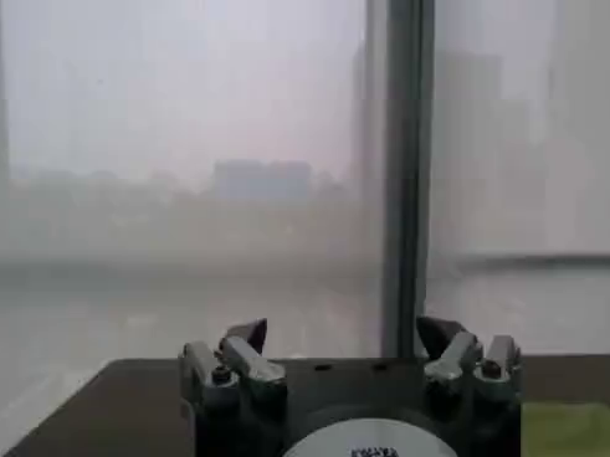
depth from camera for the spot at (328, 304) 28.3 in
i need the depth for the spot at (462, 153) 27.7 in
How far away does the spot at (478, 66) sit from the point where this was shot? 26.9 in
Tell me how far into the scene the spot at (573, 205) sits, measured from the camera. 28.5 in
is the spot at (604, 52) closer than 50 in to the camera yes
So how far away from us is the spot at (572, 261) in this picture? 29.0 in
